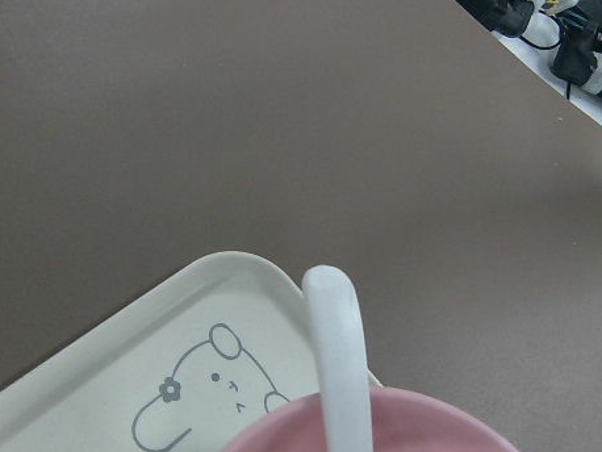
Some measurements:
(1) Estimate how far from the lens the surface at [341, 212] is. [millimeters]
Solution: 342
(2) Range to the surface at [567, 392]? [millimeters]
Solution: 331
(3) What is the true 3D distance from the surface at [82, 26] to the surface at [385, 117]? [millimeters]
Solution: 189
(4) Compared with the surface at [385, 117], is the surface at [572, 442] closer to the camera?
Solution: Yes.
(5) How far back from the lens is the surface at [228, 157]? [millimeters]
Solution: 338
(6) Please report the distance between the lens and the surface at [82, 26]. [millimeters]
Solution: 350
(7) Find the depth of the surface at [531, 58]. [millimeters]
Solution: 606
